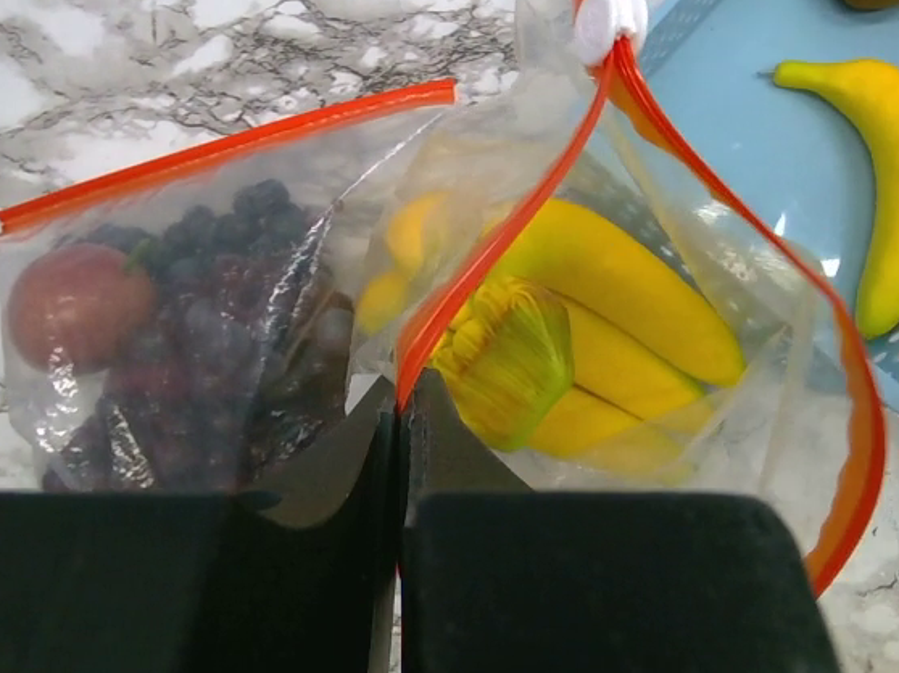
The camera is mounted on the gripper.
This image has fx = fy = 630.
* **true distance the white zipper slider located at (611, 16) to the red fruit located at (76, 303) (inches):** 9.4
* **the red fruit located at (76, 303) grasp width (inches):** 2.3
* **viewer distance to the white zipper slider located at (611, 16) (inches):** 5.0
